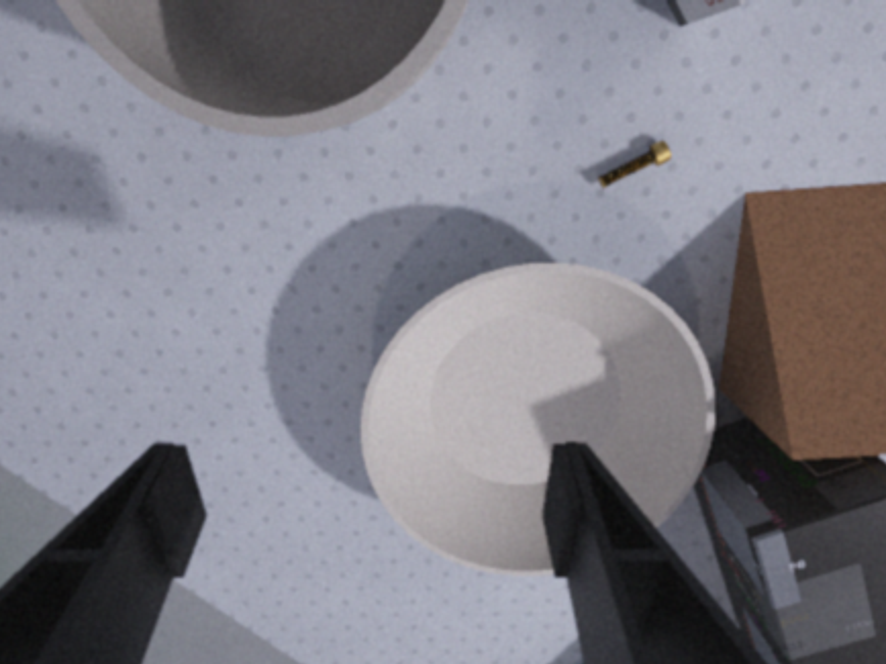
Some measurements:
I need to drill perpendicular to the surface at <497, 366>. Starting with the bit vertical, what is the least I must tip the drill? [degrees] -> 0
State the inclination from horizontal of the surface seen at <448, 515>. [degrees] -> 52
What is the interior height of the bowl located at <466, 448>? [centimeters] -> 2.4
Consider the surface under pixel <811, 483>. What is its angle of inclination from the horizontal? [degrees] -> 90
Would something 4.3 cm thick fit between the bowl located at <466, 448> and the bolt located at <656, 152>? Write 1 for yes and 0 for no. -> 0
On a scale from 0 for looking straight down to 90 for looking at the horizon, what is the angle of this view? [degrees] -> 18
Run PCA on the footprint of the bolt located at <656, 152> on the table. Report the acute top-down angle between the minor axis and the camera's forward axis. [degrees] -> 26
